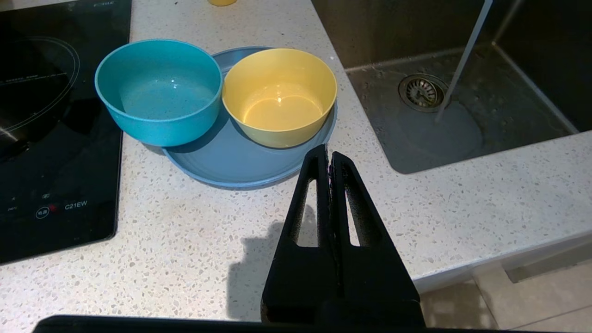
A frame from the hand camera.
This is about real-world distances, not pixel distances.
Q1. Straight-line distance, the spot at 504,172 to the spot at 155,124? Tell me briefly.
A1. They're about 35.1 centimetres apart.

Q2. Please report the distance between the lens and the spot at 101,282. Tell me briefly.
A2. 26.1 centimetres from the camera.

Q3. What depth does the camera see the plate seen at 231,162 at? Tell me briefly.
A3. About 32.0 centimetres from the camera.

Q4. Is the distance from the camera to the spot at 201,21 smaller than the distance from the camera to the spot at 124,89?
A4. no

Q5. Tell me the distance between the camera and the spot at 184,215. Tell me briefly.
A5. It's about 29.3 centimetres away.

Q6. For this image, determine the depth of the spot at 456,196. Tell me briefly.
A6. Roughly 30.4 centimetres.

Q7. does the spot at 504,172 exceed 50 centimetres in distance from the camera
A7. no

